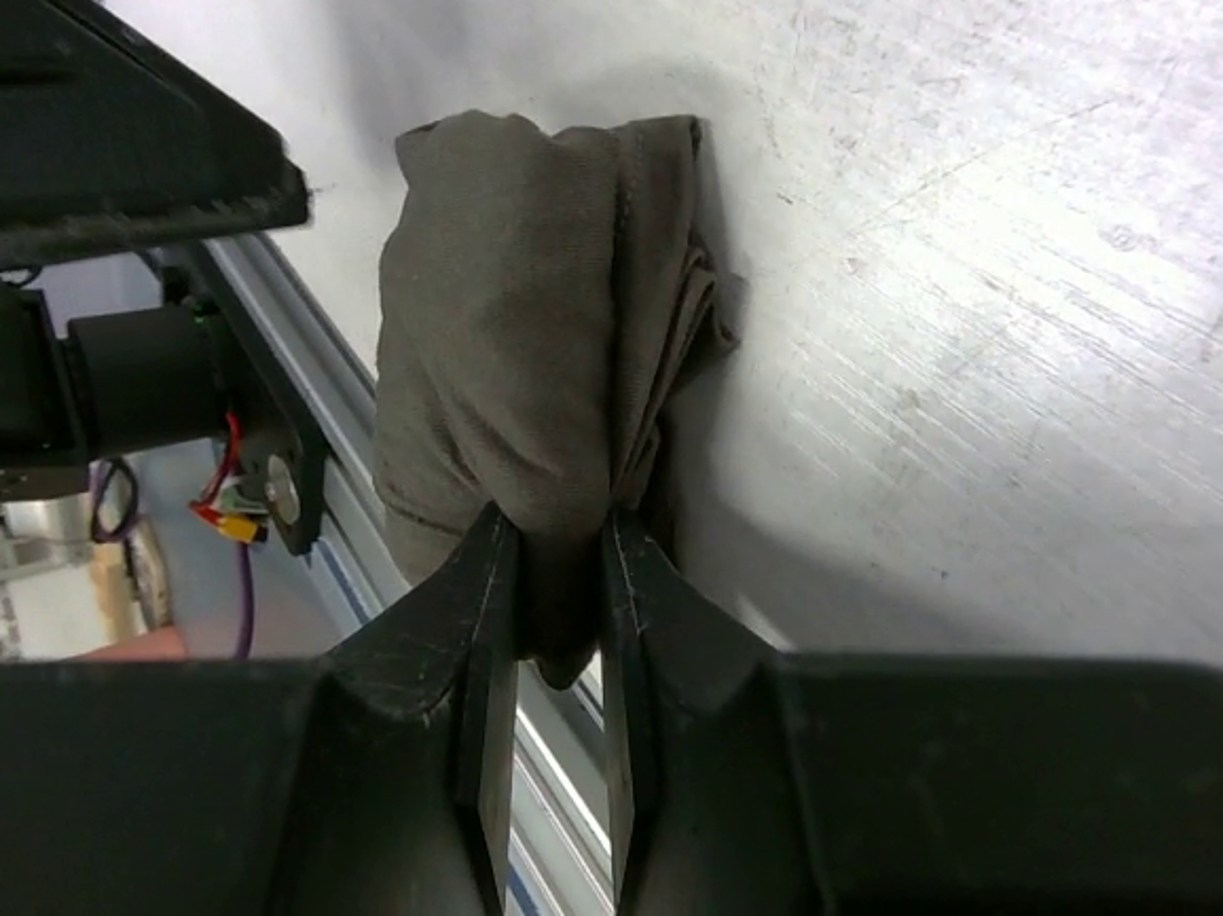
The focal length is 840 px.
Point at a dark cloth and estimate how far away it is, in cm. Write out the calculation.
Location: (549, 280)
Opposite edges: (544, 673), (558, 136)
Size in pixels = √((558 − 544)² + (673 − 136)²) = 537 px
Actual size ≈ 8.8 cm
Distance = focal length × actual size / size in pixels = 840 × 8.8 / 537 = 13.8 cm
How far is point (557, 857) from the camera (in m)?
0.231
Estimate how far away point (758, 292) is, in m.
0.133
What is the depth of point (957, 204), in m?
0.105
